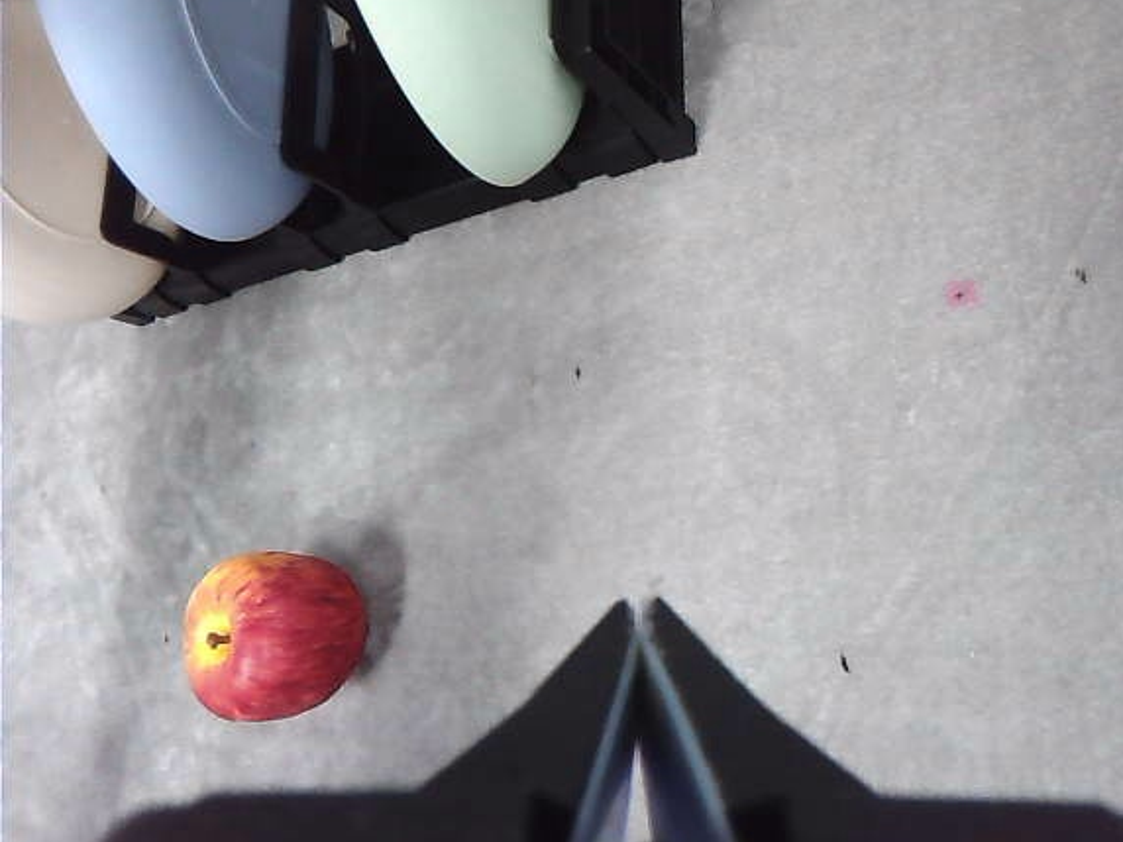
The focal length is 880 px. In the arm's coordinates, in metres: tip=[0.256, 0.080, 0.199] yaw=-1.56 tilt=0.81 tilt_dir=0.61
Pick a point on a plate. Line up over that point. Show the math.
Plate: at (478, 69)
Where the gripper would land: (929, 667)
Gap right in the image ≈ -0.094 m
Gap up in the image ≈ 0.176 m
Image right, in the arm's axes = (cos(yaw), sin(yaw)) = (cos(-1.56), sin(-1.56)) = (0.011, -1.000)
Image up, in the arm's axes = (-sin(yaw), cos(yaw)) = (1.000, 0.011)
Move = gap right · image right + gap up · image up = -0.094 · (0.011, -1.000) + 0.176 · (1.000, 0.011) = (0.175, 0.096) m
Target = tip + move = (0.256, 0.080) + (0.175, 0.096) = (0.431, 0.176) m
Distance to move = √(0.175² + 0.096²) = 0.200 m
Lined up already (within 0.02 m)? 0.200 ≥ 0.02, so no
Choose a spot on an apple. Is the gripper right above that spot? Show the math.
Apple: at (277, 619)
Where the gripper would land: (929, 667)
Gap right in the image ≈ -0.256 m
Gap up in the image ≈ 0.020 m
Image right, in the arm's axes = (cos(yaw), sin(yaw)) = (cos(-1.56), sin(-1.56)) = (0.011, -1.000)
Image up, in the arm's axes = (-sin(yaw), cos(yaw)) = (1.000, 0.011)
Move = gap right · image right + gap up · image up = -0.256 · (0.011, -1.000) + 0.020 · (1.000, 0.011) = (0.017, 0.256) m
Target = tip + move = (0.256, 0.080) + (0.017, 0.256) = (0.273, 0.336) m
Distance to move = √(0.017² + 0.256²) = 0.257 m
Lined up (within 0.02 m)? 0.257 ≥ 0.02, so no
